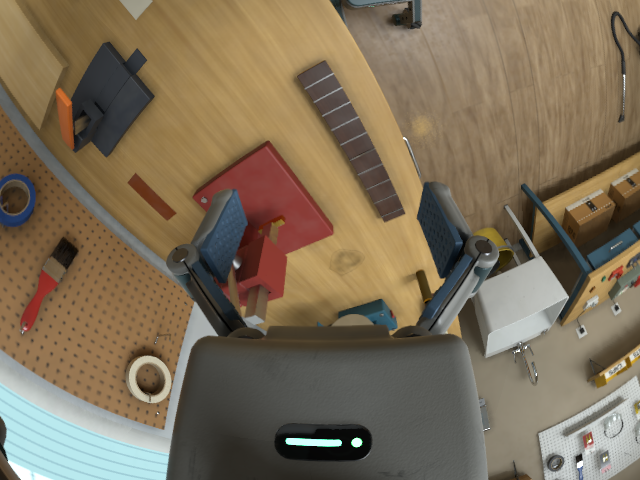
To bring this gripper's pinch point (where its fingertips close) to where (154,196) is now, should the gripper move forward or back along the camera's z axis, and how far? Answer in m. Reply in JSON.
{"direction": "forward", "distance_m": 0.369}

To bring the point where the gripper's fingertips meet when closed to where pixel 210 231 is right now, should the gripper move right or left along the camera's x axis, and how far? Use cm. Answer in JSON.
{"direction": "left", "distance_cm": 5.4}

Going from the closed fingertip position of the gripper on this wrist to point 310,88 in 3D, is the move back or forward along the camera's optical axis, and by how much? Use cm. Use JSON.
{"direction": "forward", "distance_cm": 21.2}

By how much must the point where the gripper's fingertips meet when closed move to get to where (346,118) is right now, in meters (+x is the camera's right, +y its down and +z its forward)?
(0.037, -0.174, 0.247)

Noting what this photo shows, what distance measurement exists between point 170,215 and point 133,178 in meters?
0.129

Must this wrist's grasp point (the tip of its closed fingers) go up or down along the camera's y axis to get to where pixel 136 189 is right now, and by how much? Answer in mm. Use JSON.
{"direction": "up", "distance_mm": 96}

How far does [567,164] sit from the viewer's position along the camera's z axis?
50.19 inches

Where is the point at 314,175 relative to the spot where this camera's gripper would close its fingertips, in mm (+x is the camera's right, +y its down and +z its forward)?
(-16, -102, 348)

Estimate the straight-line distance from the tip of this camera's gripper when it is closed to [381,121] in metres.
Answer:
0.340

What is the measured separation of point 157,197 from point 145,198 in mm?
37

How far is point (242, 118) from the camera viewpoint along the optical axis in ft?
1.305

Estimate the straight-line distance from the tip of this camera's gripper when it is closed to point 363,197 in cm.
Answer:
39.9

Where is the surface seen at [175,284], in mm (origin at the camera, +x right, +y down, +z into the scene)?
(-412, 127, 652)

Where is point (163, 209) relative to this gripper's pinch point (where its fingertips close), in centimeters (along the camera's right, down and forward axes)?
(-37.5, -5.1, 39.6)

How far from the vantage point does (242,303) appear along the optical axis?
39.6cm

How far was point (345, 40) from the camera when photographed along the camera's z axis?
0.308 m

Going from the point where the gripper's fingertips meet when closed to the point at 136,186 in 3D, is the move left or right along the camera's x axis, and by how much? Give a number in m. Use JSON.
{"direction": "left", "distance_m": 0.426}

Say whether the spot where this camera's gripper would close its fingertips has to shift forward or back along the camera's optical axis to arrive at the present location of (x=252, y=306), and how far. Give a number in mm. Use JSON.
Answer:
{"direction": "forward", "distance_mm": 202}

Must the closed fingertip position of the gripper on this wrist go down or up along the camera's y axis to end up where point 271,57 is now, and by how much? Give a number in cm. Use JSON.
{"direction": "up", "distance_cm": 26.1}

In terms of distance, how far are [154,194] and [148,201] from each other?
0.033 meters
